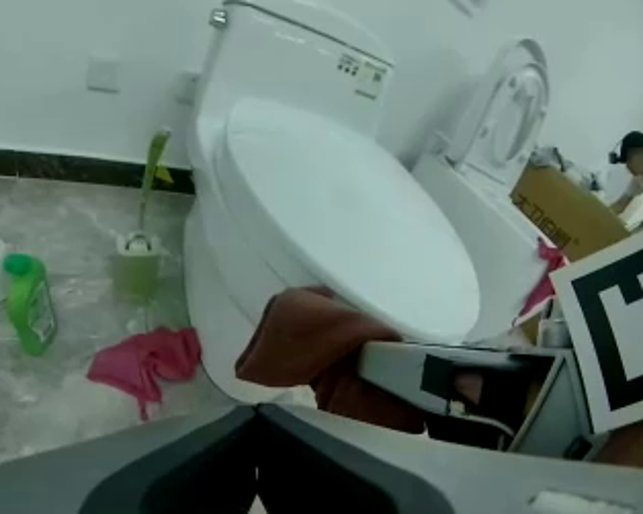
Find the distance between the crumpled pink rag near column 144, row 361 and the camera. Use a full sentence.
The distance between the lens and the crumpled pink rag near column 144, row 361 is 498 mm.
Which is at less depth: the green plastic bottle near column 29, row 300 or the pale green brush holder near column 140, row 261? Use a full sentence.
Of the two, the green plastic bottle near column 29, row 300 and the pale green brush holder near column 140, row 261, the one nearest the camera is the green plastic bottle.
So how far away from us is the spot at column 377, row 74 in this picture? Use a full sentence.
In camera coordinates, the spot at column 377, row 74 has a depth of 613 mm.
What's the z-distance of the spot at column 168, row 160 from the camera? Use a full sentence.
In camera coordinates, the spot at column 168, row 160 has a depth of 873 mm.
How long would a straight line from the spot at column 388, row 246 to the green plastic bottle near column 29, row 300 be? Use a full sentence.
Measured point to point, the spot at column 388, row 246 and the green plastic bottle near column 29, row 300 are 508 mm apart.
